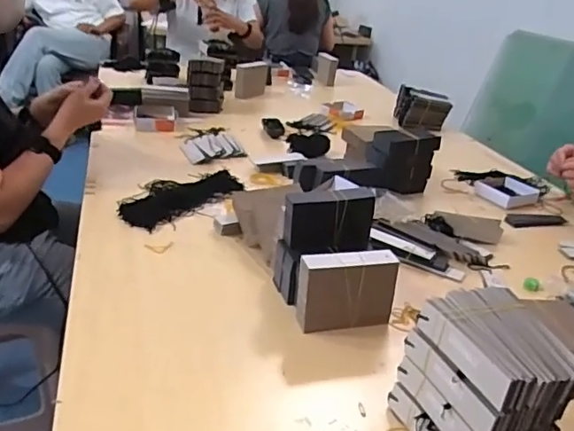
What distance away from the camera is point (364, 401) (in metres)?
0.59

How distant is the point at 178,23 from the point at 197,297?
180.3 cm

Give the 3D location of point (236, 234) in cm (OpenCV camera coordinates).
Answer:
(-8.7, 3.2, 90.2)

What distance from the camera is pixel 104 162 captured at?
3.738ft

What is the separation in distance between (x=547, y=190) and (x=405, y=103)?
0.53 m

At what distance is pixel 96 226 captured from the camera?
89.3 cm

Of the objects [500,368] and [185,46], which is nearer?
[500,368]

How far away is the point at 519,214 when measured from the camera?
1.11 meters

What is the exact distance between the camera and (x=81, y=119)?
1050 mm

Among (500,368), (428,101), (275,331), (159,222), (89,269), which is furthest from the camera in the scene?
(428,101)

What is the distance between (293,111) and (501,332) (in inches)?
47.26

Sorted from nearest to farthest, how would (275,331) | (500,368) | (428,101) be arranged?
1. (500,368)
2. (275,331)
3. (428,101)

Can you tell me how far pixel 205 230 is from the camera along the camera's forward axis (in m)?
0.91

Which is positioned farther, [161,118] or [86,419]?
[161,118]

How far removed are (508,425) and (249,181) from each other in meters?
0.76

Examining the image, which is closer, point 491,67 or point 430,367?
point 430,367

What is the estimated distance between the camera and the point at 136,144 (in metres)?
1.25

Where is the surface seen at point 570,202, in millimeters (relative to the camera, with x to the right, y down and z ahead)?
(647, -29, 1208)

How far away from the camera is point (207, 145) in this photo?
125.1 cm

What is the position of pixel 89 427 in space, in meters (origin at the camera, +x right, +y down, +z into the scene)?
(-0.196, 0.211, 0.526)

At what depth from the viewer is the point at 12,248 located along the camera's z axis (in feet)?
3.43

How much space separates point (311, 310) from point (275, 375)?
0.322ft

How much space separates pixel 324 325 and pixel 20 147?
0.68 metres
